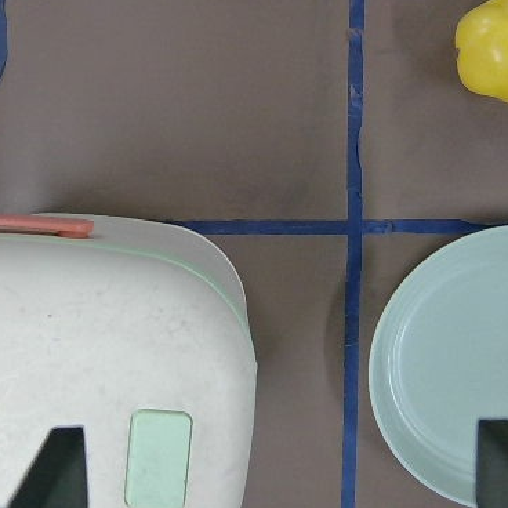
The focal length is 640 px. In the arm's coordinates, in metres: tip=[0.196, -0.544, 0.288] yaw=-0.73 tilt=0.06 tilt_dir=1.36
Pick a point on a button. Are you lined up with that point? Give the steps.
Button: at (160, 432)
Spot straight below the gripper: (260, 271)
Error right in the image ≈ -0.046 m
Error up in the image ≈ -0.042 m
Image right, in the arm's axes = (cos(yaw), sin(yaw)) = (cos(-0.73), sin(-0.73)) = (0.745, -0.667)
Image up, in the arm's axes = (-sin(yaw), cos(yaw)) = (0.667, 0.745)
Move = error right × image right + error up × image up = -0.046 × (0.745, -0.667) + (-0.042) × (0.667, 0.745) = (-0.062, -0.001) m
New position = tip + move = (0.196, -0.544) + (-0.062, -0.001) = (0.134, -0.545) m
Distance to move = √((-0.062)² + (-0.001)²) = 0.062 m
Lined up (within 0.02 m)? 0.062 ≥ 0.02, so no
